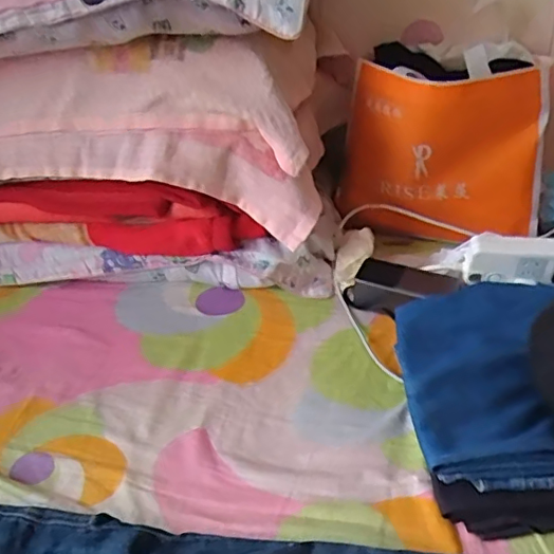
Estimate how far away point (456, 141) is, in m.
0.756
